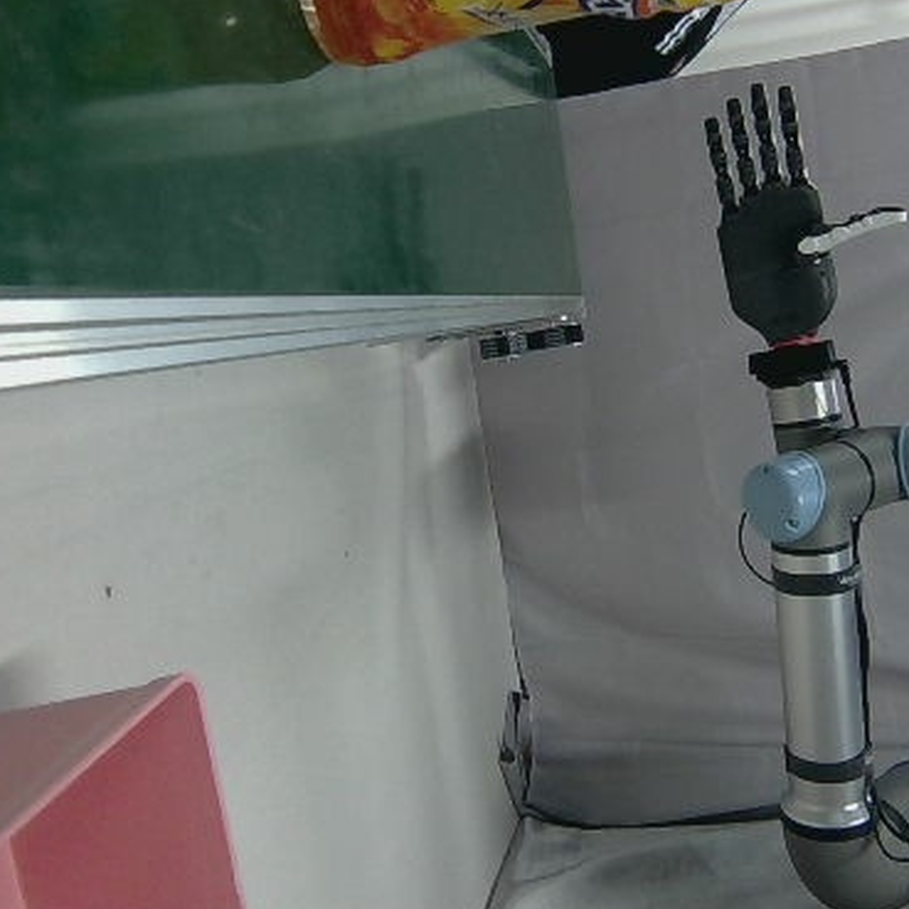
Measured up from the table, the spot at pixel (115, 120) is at 0.0 centimeters.
